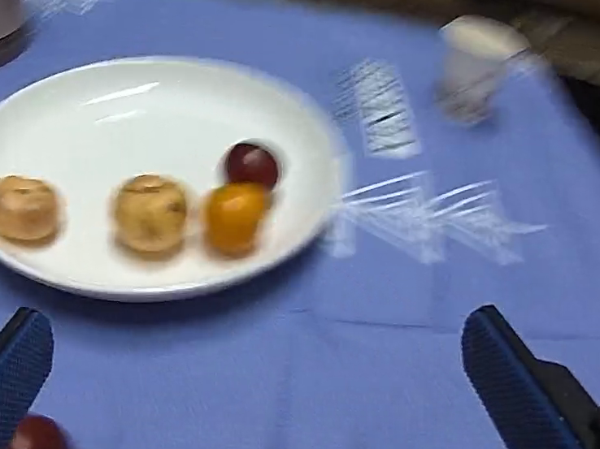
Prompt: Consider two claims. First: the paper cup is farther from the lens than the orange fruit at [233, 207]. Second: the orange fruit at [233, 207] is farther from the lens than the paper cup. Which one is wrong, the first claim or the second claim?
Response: the second claim

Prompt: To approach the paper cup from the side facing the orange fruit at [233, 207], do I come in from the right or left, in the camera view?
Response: left

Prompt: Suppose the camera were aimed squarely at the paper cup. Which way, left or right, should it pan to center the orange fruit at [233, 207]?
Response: left

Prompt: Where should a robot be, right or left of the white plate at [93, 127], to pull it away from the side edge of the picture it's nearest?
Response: right

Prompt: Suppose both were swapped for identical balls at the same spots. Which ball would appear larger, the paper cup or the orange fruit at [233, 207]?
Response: the orange fruit

